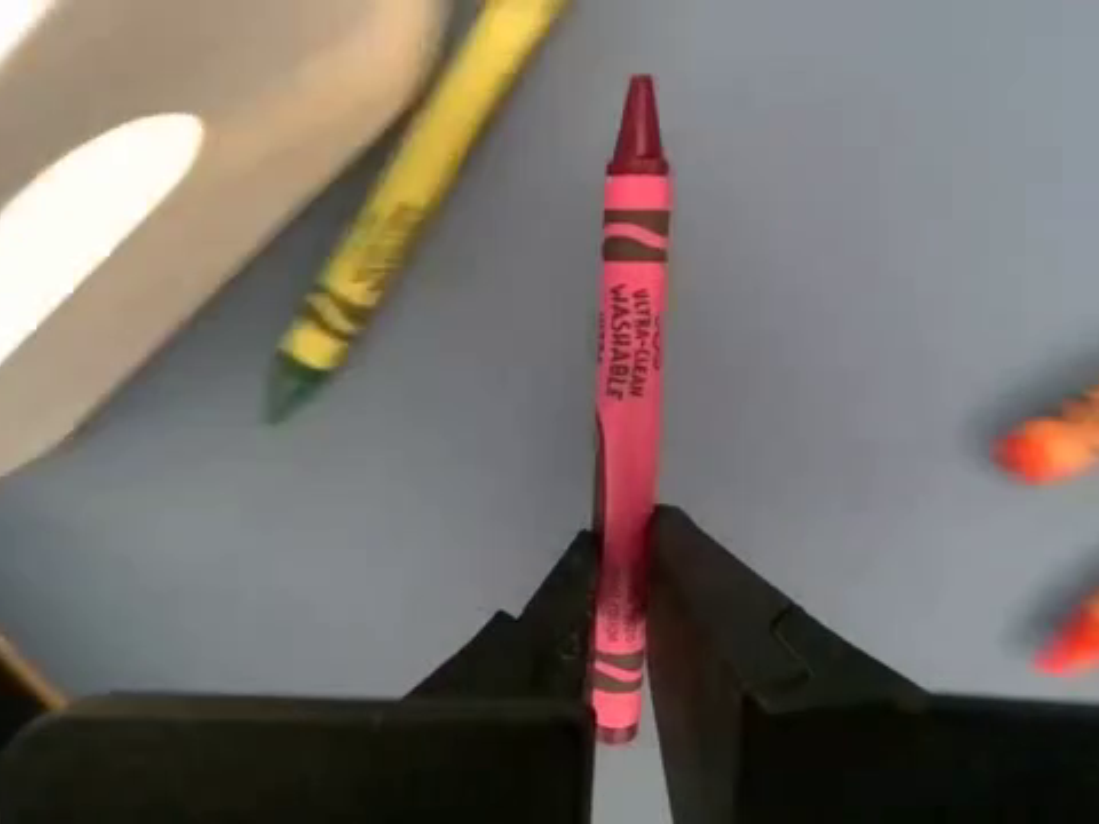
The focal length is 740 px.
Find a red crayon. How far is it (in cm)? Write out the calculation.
Pixel: (628, 344)
Edges: (612, 745), (642, 77)
Size in the image = sqrt((642 - 612)**2 + (745 - 77)**2) = 669 px
Real size ~ 8.5 cm
Depth = focal length * real size / size in the image = 740 * 8.5 / 669 = 9.4 cm
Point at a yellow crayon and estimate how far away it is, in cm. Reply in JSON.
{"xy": [378, 230], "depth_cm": 11.2}
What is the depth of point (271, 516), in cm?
12.8
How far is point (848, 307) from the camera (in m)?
0.12
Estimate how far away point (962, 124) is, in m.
0.11
